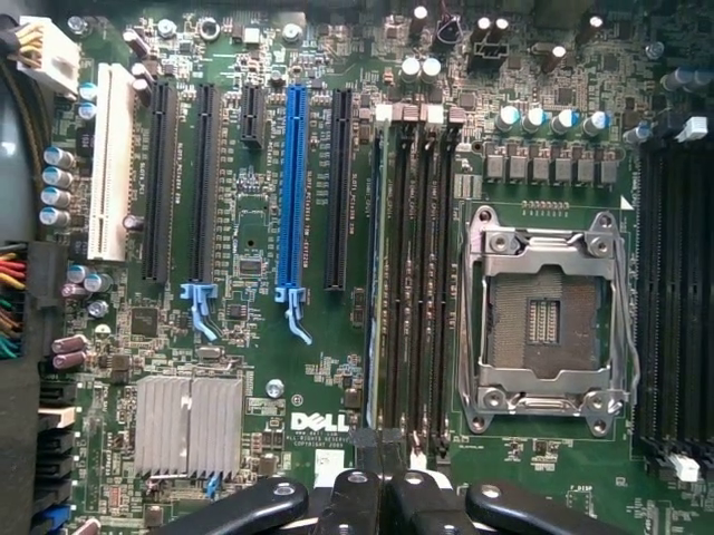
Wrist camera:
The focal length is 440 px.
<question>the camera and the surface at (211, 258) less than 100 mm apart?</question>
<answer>No.</answer>
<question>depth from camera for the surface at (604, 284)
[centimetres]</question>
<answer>Around 20.0 cm.</answer>
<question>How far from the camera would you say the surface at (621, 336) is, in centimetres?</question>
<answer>Around 20.0 cm.</answer>
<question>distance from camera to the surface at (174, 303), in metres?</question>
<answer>Around 0.202 m.</answer>
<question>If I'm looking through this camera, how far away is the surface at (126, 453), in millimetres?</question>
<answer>Around 200 mm.</answer>
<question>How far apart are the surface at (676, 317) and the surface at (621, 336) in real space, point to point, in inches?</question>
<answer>Around 1.1 in.</answer>
